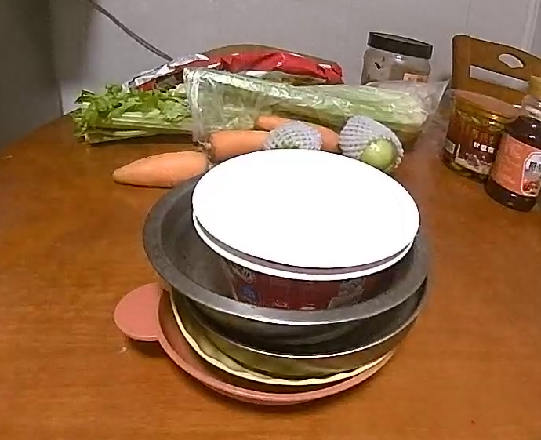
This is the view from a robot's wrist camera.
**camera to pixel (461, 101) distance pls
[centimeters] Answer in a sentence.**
From the lens, pixel (461, 101) is about 54.6 centimeters away.

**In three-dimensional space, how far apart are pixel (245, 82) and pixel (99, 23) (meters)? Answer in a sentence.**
The straight-line distance between pixel (245, 82) and pixel (99, 23) is 1.048 meters.

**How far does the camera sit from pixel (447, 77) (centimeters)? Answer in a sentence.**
Seen from the camera, pixel (447, 77) lies at a depth of 153.9 centimeters.

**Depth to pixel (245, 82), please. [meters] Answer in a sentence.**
Pixel (245, 82) lies at roughly 0.514 meters from the camera.

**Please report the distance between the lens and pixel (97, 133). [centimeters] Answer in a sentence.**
In camera coordinates, pixel (97, 133) has a depth of 53.3 centimeters.

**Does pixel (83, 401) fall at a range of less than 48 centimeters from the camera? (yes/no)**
Yes.

